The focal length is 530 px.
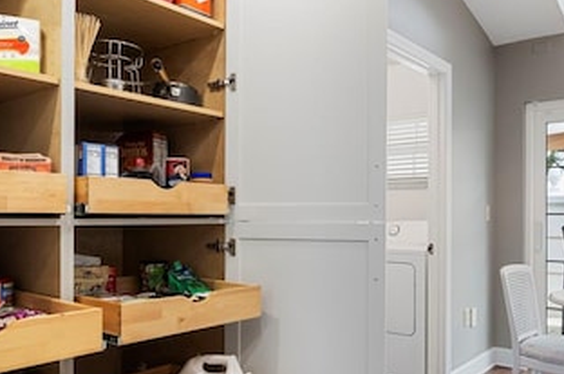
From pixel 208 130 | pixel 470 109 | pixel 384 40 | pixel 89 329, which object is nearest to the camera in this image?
pixel 89 329

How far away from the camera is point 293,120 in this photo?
1.76 meters

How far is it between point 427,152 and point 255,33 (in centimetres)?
191

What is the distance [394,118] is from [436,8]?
84 centimetres

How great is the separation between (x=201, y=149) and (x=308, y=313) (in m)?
0.71

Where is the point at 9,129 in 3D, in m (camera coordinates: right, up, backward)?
(-0.78, 0.16, -1.62)

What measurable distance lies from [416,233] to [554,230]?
1122 millimetres

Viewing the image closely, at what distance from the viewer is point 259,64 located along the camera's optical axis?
71.6 inches

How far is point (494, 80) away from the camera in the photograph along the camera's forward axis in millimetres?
4035

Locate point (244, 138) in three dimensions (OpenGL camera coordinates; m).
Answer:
(-0.12, 0.16, -1.84)

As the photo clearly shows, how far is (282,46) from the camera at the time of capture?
5.85 ft

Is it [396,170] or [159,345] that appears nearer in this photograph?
[159,345]

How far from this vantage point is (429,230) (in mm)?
3271

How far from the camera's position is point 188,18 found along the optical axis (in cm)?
179

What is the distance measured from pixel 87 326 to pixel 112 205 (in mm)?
336

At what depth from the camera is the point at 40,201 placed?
134 cm

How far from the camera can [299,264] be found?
5.74 ft

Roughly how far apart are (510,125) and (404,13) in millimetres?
1524

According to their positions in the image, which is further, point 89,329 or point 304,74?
point 304,74

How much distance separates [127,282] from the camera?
1.93 meters

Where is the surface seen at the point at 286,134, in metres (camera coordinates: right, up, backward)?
(0.02, 0.17, -1.77)

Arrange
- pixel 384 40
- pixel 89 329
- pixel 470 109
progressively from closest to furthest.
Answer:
1. pixel 89 329
2. pixel 384 40
3. pixel 470 109

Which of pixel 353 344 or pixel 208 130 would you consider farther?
pixel 208 130
